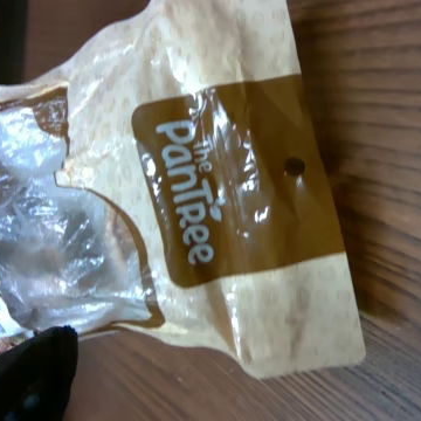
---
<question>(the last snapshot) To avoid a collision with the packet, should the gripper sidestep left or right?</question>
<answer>right</answer>
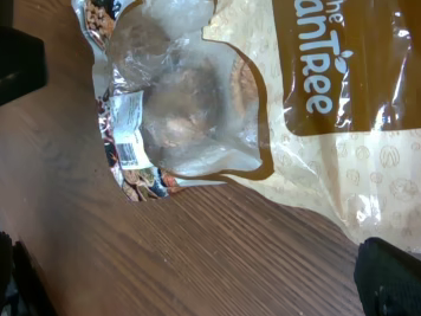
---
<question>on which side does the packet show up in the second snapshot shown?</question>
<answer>right</answer>
